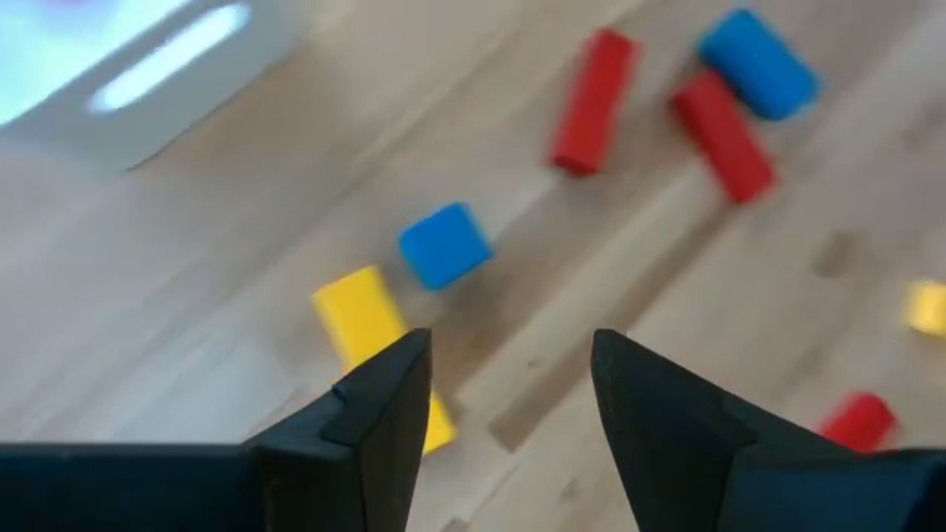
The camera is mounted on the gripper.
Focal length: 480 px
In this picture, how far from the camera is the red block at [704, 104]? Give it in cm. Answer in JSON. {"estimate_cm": 26.4}
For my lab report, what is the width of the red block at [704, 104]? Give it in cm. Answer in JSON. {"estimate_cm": 2.7}
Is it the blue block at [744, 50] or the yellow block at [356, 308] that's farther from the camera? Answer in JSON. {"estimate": "blue block"}
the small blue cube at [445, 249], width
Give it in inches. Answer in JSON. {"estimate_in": 1.4}
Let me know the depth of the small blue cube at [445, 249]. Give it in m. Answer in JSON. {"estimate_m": 0.215}
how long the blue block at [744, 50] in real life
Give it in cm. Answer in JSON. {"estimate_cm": 6.4}
